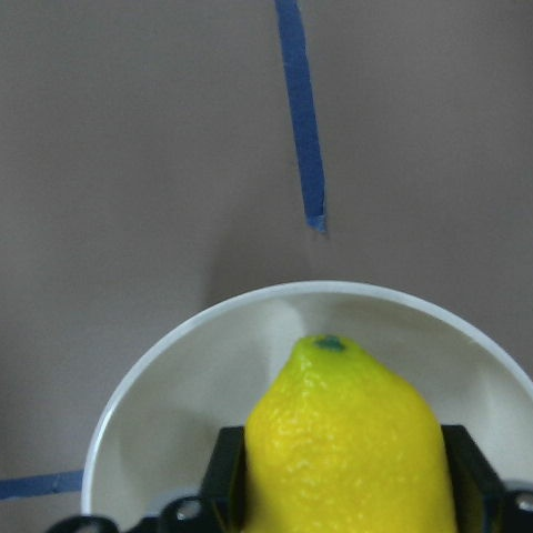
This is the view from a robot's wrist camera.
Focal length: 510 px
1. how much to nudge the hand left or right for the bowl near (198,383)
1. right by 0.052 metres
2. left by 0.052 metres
2
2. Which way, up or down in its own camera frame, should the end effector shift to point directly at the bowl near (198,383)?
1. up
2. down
1
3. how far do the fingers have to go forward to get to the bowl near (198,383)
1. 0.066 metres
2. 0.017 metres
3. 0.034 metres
3
